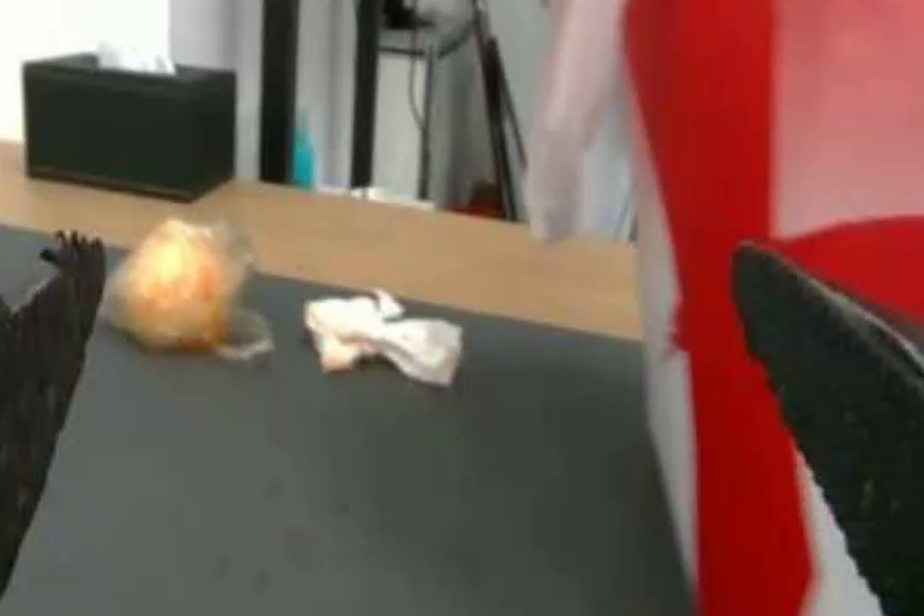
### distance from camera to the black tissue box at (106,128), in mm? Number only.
808

